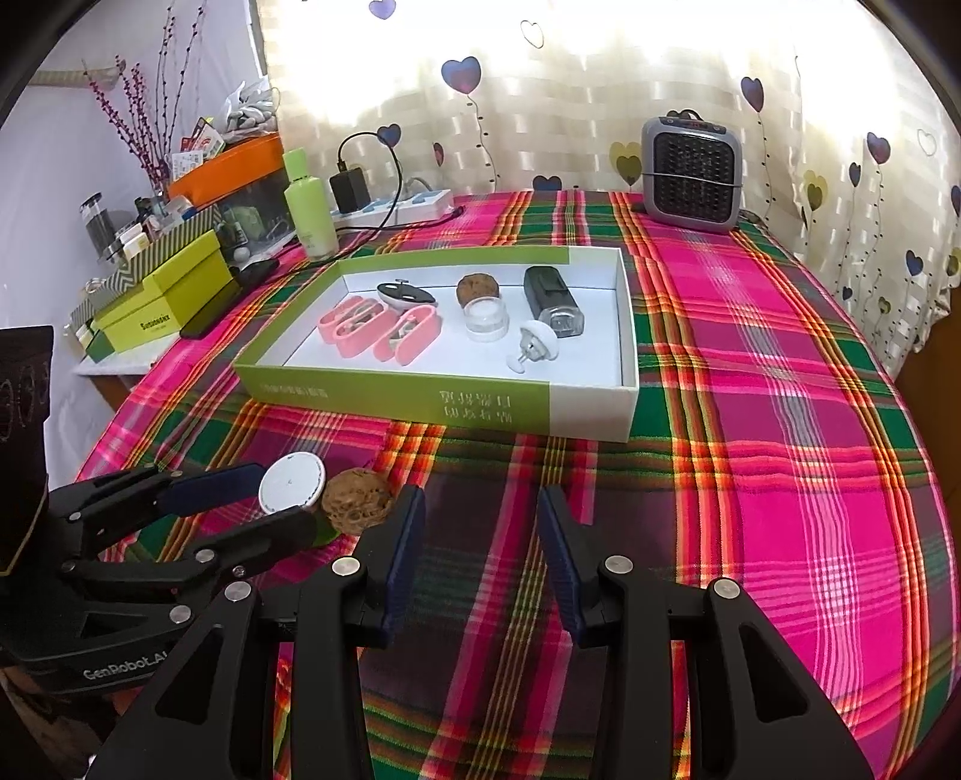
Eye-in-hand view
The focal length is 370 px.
Between the grey heater seen at <692, 158> and the box seen at <582, 393>, which is further from where the shot was taken? Answer: the grey heater
Can you estimate how long the clip seen at <418, 326> is? Answer: 4.6 cm
Please report the distance between the lens and the clip seen at <418, 326>. Answer: 22.6 cm
